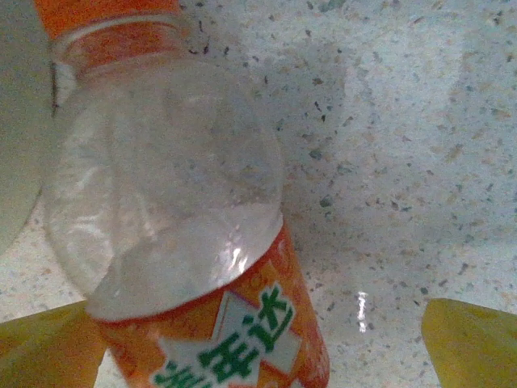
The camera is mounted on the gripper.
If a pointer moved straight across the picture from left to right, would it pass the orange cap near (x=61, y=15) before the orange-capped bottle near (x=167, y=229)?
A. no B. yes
B. yes
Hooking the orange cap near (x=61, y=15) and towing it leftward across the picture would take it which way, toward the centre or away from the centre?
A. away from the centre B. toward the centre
A. away from the centre
